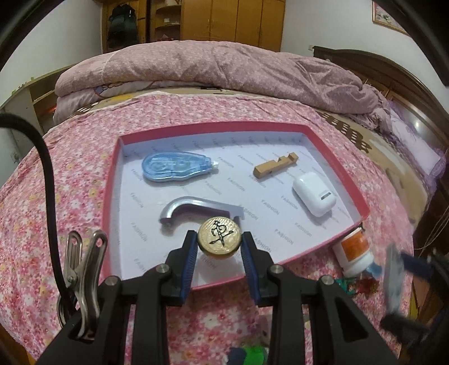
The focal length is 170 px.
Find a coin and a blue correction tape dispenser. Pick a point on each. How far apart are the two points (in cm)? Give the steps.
Coin: pixel (219, 235), depth ~ 11.6 cm
Blue correction tape dispenser: pixel (161, 166), depth ~ 17.9 cm
Difference in the image plane ~ 8.4 cm
Depth difference = 17.9 - 11.6 = 6.3 cm
Total distance = sqrt(difference in the image plane**2 + depth difference**2) = sqrt(8.4**2 + 6.3**2) = 10.5 cm
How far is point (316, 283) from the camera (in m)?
0.067
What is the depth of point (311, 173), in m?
0.189
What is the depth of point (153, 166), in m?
0.178
